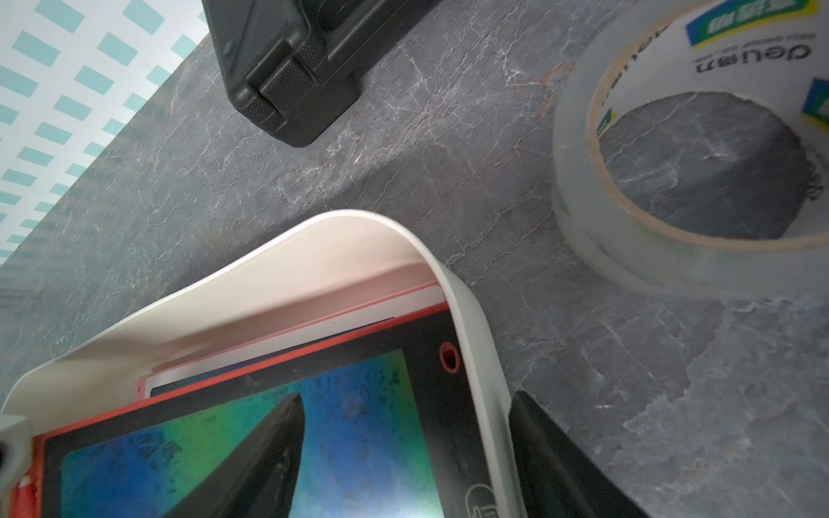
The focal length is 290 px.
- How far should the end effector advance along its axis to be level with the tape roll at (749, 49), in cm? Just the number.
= 6.6
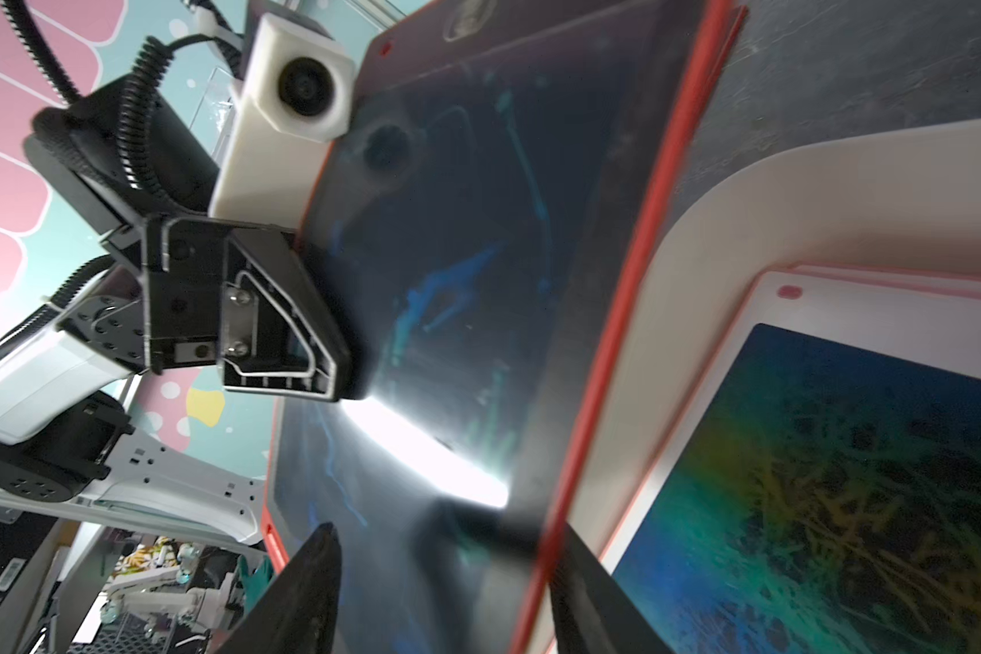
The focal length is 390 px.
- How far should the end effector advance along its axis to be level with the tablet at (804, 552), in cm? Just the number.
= 4.1
